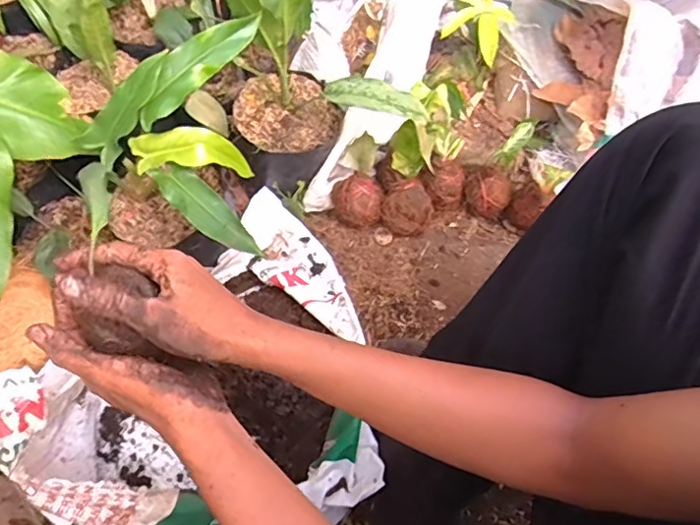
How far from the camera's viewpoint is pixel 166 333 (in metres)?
0.38

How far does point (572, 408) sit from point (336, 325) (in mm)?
355

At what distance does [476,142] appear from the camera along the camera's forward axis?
0.88m

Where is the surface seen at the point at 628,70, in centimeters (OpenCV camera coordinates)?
(36.7, -25.3, 73.4)

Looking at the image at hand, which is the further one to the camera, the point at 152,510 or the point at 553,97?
the point at 553,97

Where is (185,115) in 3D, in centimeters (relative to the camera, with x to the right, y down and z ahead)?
(-24.5, -21.9, 82.8)

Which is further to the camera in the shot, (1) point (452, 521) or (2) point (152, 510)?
(1) point (452, 521)

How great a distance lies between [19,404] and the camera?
53.1 cm

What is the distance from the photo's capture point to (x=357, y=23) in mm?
939

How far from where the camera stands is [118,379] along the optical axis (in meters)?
0.38

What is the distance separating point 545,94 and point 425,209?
25.7cm

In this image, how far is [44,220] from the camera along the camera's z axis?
0.74 meters

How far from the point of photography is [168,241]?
69.7 centimetres

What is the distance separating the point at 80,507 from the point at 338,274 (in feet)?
1.36

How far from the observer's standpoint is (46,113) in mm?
619

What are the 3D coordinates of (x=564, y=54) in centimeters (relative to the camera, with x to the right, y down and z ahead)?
(32.2, -31.2, 83.6)

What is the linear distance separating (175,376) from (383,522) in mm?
353

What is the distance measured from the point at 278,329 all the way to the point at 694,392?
0.880 ft

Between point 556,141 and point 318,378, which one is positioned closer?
point 318,378

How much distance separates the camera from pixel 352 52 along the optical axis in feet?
3.16

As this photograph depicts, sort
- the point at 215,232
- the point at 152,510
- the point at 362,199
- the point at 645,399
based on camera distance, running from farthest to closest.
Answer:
the point at 362,199, the point at 215,232, the point at 152,510, the point at 645,399

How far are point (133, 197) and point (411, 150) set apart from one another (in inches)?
14.99

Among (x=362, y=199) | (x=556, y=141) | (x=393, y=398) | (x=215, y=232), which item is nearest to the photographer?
(x=393, y=398)
